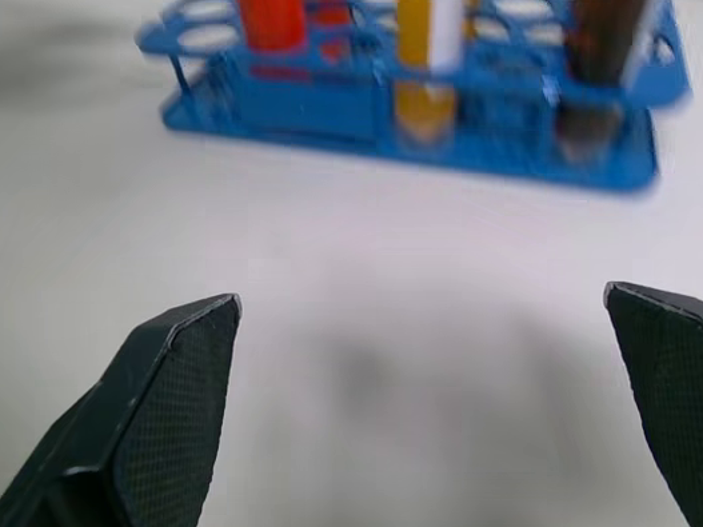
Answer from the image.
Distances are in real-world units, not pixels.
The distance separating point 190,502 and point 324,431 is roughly 7.0 centimeters.
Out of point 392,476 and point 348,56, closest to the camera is point 392,476.
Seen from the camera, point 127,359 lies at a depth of 6.9 centimeters.
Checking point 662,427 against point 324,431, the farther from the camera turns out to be point 324,431.
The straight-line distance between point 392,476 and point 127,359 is 8.8 centimeters.
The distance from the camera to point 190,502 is 7.5 centimeters.
